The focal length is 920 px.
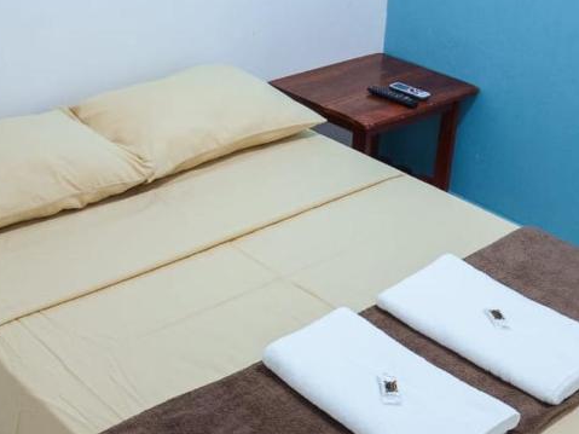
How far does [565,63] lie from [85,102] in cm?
159

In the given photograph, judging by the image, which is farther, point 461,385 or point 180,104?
point 180,104

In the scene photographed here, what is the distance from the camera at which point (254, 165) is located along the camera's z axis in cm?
273

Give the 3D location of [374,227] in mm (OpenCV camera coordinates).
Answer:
(223, 28, 2449)

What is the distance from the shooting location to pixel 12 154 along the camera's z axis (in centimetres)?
232

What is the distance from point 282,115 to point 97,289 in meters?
0.97

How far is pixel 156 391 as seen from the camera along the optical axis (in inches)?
71.0

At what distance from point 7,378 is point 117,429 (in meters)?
0.30

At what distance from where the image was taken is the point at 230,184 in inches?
103

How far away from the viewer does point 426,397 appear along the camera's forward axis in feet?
5.77

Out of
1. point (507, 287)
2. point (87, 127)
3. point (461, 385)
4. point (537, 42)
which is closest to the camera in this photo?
point (461, 385)

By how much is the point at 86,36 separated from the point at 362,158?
3.04 ft

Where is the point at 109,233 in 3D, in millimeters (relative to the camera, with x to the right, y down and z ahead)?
(-458, 43, 2322)

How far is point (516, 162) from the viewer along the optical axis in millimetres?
3376

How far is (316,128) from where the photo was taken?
3611mm

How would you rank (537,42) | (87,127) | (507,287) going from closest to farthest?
(507,287)
(87,127)
(537,42)

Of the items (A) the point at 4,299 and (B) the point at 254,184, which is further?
(B) the point at 254,184

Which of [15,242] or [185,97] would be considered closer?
[15,242]

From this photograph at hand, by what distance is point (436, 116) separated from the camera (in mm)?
3586

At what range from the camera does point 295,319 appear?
2048 millimetres

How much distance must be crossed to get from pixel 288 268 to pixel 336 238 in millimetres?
205

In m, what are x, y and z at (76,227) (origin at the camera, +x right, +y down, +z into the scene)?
(-0.55, 0.03, 2.34)

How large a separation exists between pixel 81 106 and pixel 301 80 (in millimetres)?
951
